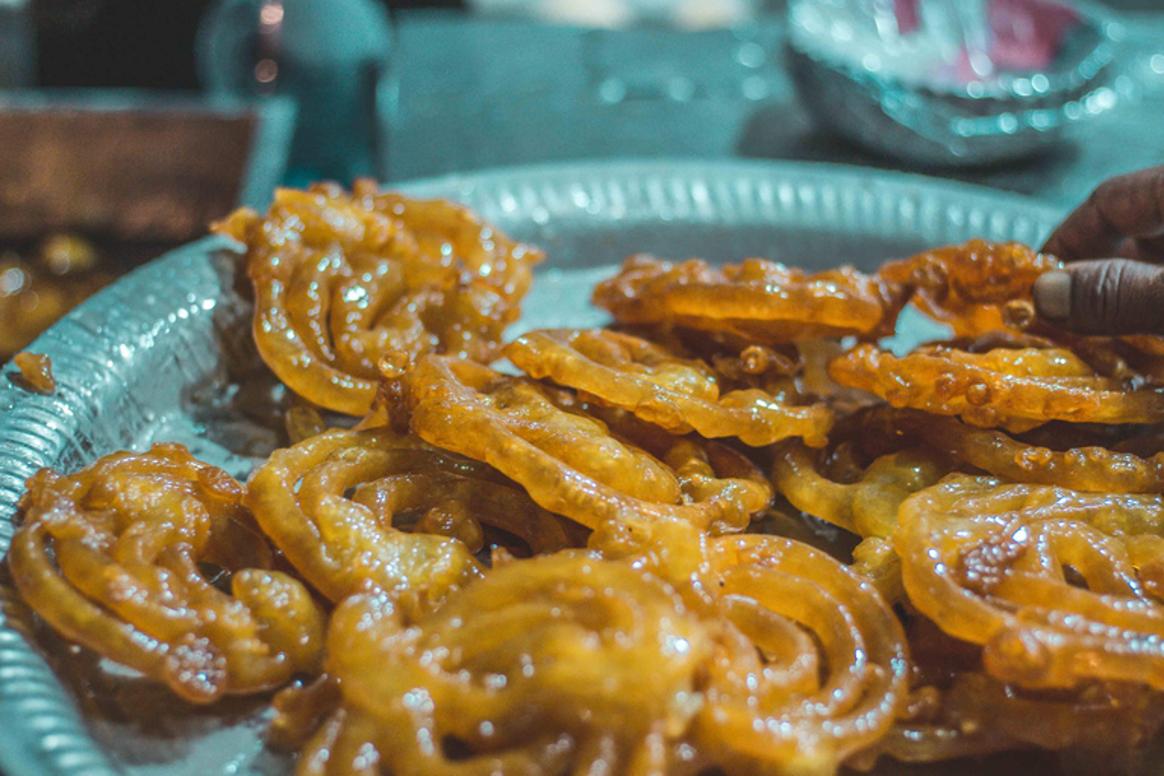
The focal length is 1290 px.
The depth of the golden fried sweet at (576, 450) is 30.6 cm.
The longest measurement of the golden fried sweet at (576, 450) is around 9.0 cm.
